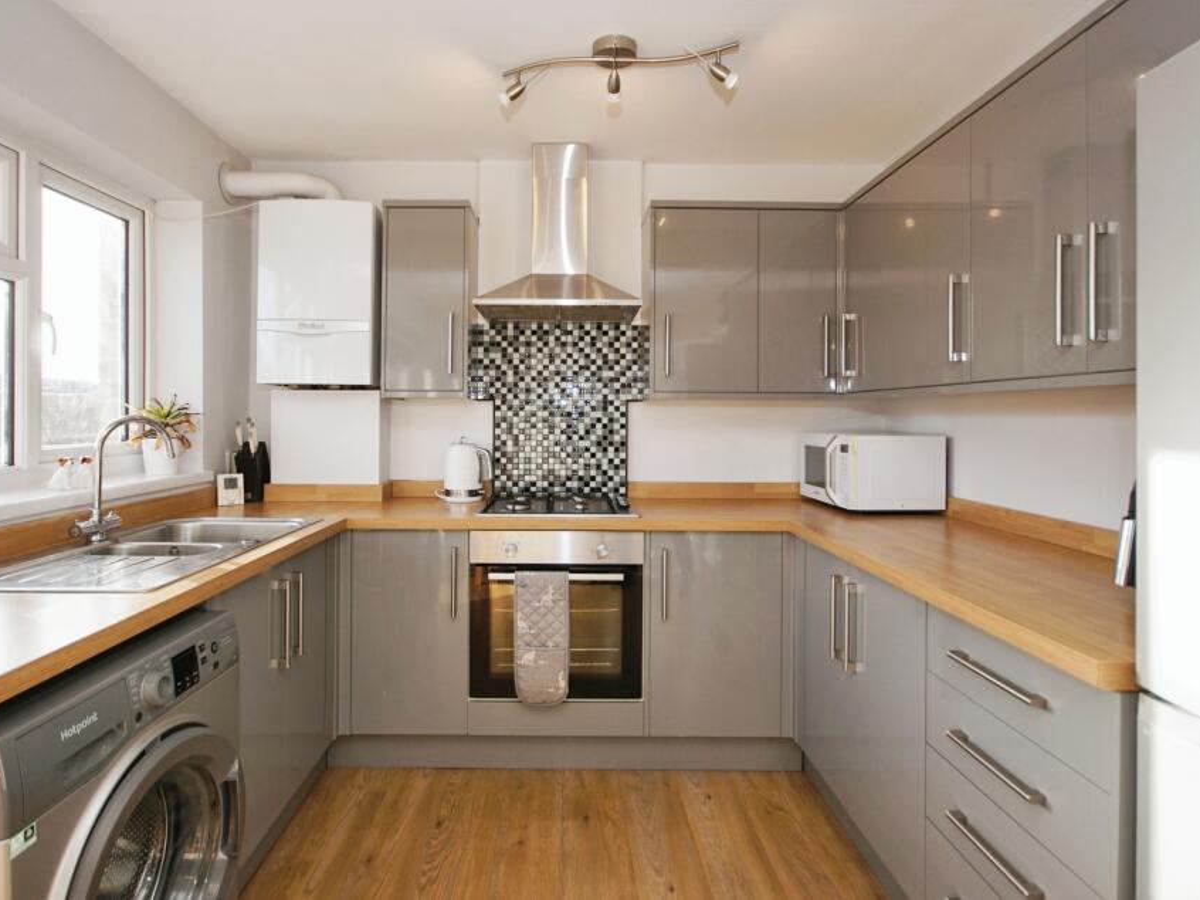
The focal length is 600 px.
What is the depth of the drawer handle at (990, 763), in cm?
106.7
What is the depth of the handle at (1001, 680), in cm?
109.0
